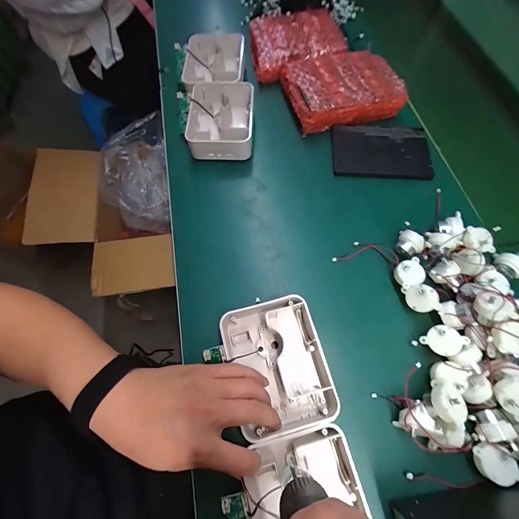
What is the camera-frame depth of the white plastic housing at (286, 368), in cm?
29.7
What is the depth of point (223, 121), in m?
0.42
